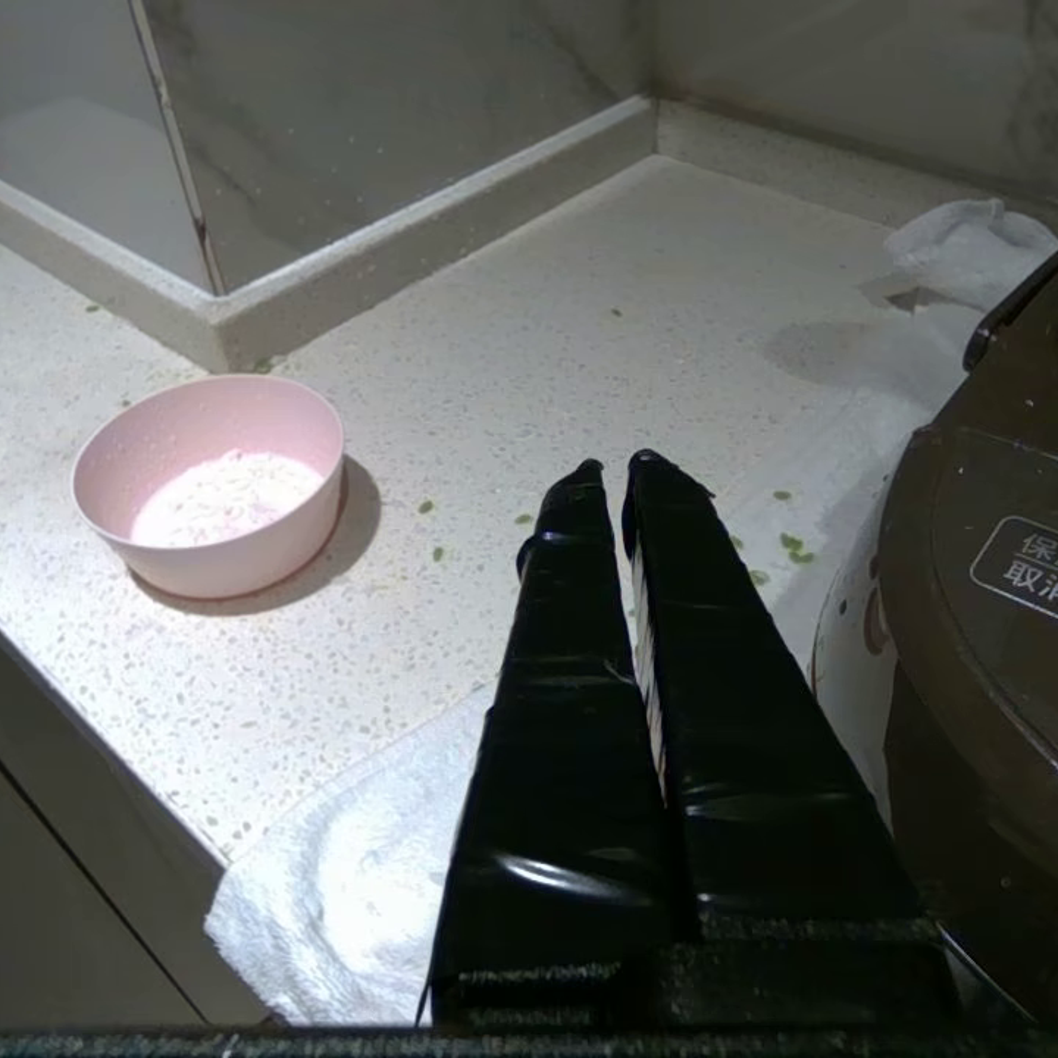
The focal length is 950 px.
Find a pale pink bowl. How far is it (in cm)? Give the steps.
Position in the image: (249, 413)
Edge pixels: (72, 486), (341, 486)
Apparent size = 341 − 72 = 269 px
Real size ≈ 12.3 cm
Depth = focal length × real size / apparent size = 950 × 12.3 / 269 = 43.4 cm
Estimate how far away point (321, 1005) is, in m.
0.295
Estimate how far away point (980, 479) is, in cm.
18.0
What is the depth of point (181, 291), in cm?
53.5
